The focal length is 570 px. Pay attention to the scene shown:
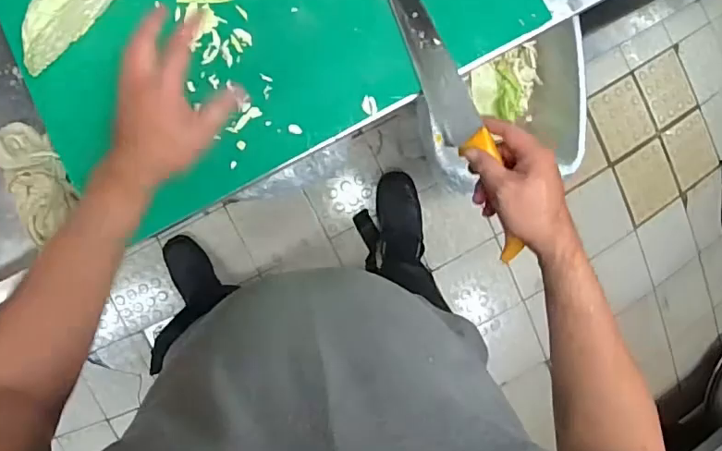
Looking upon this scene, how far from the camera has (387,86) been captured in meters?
0.623

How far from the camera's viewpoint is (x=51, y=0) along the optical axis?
485mm

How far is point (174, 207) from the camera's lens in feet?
1.926

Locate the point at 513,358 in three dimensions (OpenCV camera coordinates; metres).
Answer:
(0.458, 0.389, 1.598)

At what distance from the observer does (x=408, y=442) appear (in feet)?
0.901

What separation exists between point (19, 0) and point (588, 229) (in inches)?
57.58

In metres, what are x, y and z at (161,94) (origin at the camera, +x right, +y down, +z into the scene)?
(-0.179, -0.119, 0.484)

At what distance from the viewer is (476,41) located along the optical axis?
61.6 centimetres

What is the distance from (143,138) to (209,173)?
12.2cm

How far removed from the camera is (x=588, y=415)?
460mm

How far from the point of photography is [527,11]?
2.034 feet

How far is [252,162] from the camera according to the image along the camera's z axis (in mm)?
600

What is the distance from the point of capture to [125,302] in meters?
1.476

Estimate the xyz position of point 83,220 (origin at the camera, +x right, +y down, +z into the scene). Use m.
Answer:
(-0.233, -0.002, 0.440)
